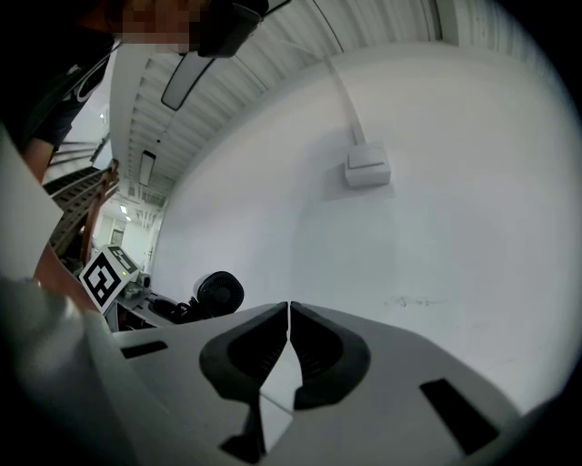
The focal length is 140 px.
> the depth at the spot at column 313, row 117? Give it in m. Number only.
0.402
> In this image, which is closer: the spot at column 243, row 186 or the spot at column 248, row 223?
spot at column 248, row 223
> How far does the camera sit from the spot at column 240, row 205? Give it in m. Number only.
0.506
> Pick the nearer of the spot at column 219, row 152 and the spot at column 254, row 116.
spot at column 254, row 116
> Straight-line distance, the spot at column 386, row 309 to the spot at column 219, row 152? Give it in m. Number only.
1.218
